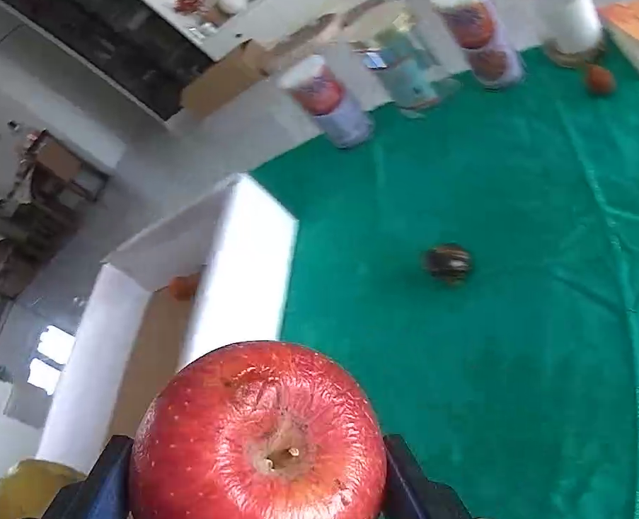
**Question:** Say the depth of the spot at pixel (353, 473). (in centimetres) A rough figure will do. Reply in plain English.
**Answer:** The spot at pixel (353, 473) is at a depth of 9cm.

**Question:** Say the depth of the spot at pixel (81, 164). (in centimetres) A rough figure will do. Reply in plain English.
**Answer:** The spot at pixel (81, 164) is at a depth of 388cm.

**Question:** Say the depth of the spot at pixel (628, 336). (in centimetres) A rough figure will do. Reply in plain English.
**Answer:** The spot at pixel (628, 336) is at a depth of 24cm.

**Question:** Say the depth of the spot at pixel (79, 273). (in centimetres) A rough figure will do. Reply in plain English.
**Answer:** The spot at pixel (79, 273) is at a depth of 308cm.

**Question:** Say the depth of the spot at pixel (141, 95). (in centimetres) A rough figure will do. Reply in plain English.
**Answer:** The spot at pixel (141, 95) is at a depth of 318cm.

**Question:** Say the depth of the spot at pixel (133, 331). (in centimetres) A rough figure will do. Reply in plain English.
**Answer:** The spot at pixel (133, 331) is at a depth of 63cm.

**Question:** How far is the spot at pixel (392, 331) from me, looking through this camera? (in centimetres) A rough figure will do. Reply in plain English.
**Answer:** From the look of it, the spot at pixel (392, 331) is 36cm from the camera.

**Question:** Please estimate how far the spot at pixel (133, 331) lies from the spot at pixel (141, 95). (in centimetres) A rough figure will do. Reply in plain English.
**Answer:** Straight-line distance, the spot at pixel (133, 331) to the spot at pixel (141, 95): 316cm.

